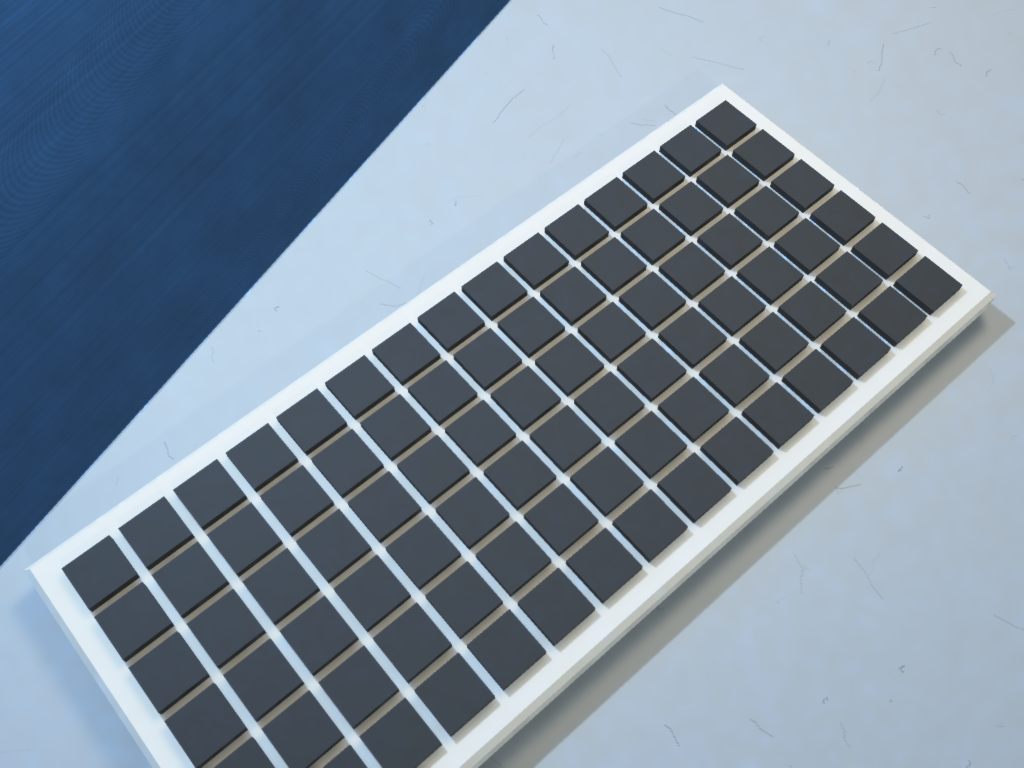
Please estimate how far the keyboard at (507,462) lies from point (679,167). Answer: 13.5 centimetres
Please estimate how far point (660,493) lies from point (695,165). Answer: 12.9 centimetres
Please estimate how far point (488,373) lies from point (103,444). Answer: 57.1 centimetres
